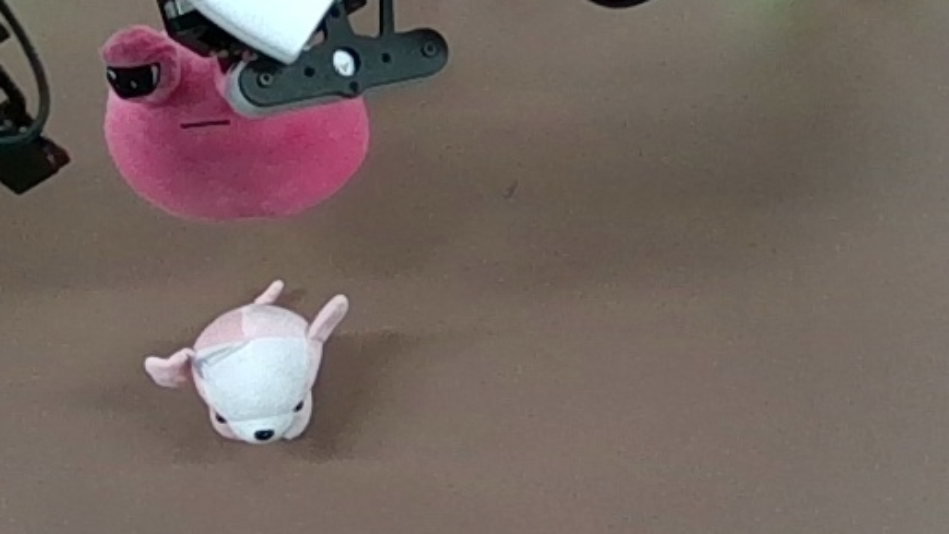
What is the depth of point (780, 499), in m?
1.08
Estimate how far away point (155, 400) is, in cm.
112.7
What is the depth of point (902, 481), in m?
1.08
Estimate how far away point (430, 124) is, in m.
1.22
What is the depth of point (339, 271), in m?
1.17
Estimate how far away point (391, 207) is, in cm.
119.2
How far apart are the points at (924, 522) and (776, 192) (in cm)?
33.8
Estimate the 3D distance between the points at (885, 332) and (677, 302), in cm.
19.3
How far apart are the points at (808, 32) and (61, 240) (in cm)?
78.9
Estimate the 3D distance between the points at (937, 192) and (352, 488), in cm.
64.2
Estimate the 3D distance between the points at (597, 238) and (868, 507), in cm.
34.7
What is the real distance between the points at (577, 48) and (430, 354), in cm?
37.2
